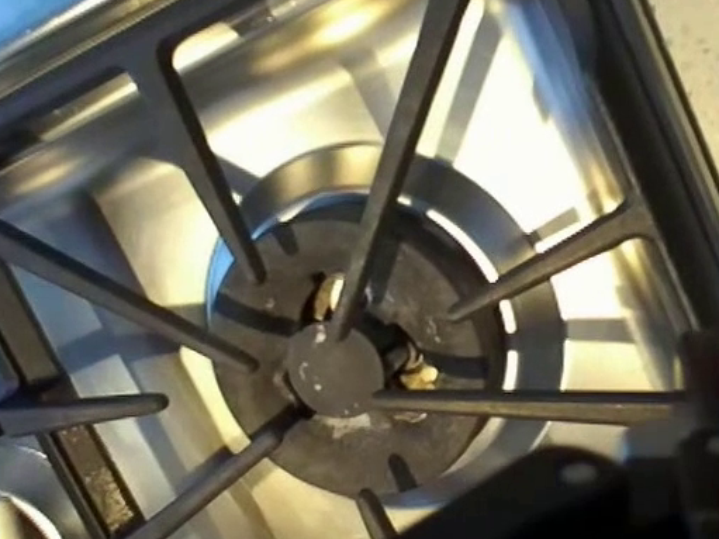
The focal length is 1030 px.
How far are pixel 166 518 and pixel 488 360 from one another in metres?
0.139

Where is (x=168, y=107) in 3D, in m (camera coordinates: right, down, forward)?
(-0.064, -0.055, 0.373)

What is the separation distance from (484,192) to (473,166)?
0.035 ft

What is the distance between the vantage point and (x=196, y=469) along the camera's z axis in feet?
1.485

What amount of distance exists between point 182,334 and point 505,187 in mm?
132

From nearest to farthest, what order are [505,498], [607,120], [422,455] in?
[505,498] → [607,120] → [422,455]

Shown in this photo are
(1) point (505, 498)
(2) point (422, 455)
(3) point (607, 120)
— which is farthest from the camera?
(2) point (422, 455)

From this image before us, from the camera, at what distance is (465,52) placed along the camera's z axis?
389mm

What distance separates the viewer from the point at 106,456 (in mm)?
459

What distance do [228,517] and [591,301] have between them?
0.182 meters

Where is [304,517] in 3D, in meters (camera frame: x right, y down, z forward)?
(-0.022, 0.105, 0.445)

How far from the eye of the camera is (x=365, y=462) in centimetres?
41.6

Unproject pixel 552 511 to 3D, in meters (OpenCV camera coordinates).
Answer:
(0.021, 0.027, 0.112)

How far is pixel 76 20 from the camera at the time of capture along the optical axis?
1.288 ft

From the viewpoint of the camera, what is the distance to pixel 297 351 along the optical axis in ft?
1.327

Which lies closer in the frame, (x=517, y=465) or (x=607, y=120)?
(x=517, y=465)

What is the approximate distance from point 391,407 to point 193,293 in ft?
0.346

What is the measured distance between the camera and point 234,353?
0.395 m

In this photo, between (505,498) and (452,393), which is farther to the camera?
(452,393)

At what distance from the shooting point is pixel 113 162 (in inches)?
17.37

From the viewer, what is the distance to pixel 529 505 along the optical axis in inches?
4.45

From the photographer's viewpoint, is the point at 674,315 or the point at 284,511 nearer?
the point at 674,315

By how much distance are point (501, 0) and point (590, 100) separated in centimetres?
7.3
